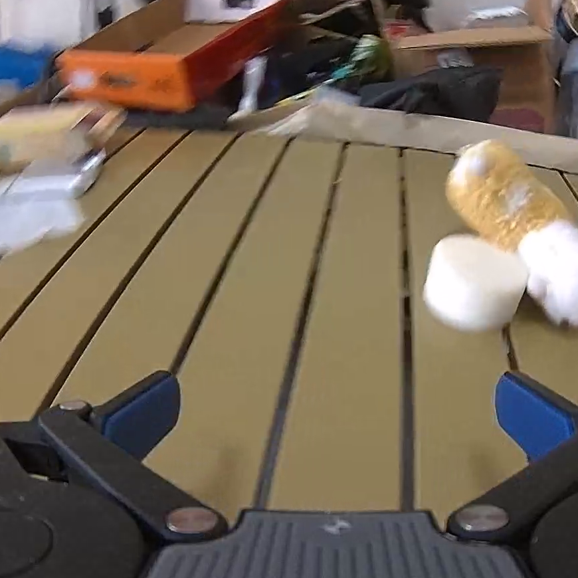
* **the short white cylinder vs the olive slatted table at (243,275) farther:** The olive slatted table.
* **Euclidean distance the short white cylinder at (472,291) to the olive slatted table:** 14.4 centimetres.
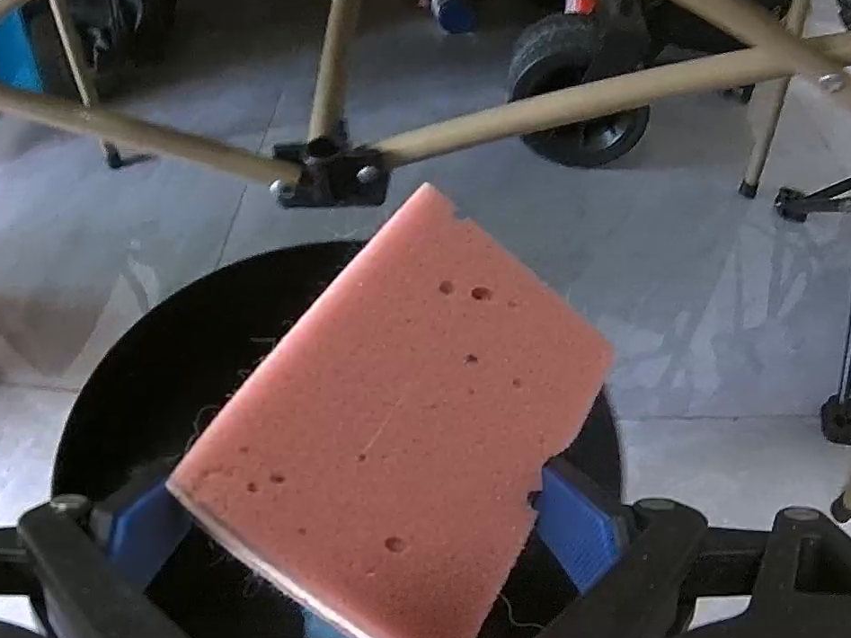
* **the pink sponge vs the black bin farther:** The black bin.
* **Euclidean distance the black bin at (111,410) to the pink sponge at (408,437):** 18.9 centimetres.
